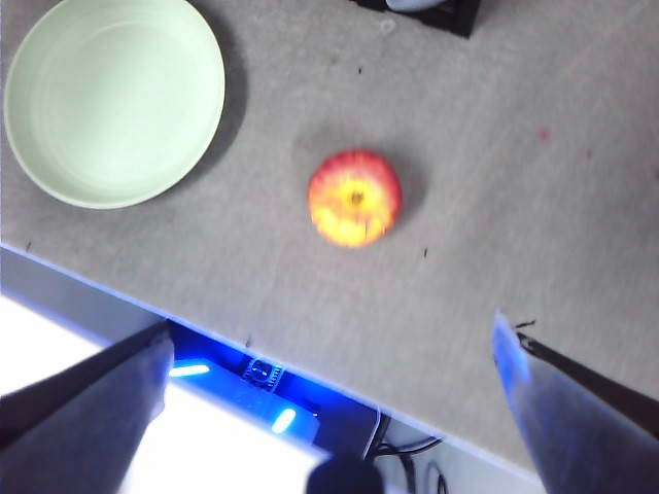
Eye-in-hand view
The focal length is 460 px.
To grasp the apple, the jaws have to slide right.
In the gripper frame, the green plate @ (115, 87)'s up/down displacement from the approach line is 0.053 meters up.
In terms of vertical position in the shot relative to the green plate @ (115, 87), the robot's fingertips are further down.
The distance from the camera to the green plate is 0.418 meters.
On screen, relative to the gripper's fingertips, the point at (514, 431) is lower.
